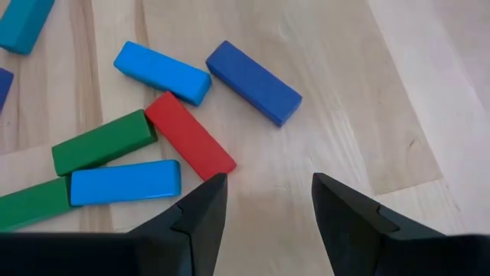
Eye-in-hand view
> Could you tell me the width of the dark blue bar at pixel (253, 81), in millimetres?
27 millimetres
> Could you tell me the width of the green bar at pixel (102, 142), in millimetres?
26 millimetres
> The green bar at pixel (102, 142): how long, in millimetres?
76 millimetres
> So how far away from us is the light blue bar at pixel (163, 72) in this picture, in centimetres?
18.8 centimetres
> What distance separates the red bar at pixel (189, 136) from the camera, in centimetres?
17.5 centimetres
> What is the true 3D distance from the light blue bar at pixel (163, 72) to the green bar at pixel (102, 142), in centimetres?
6.8 centimetres
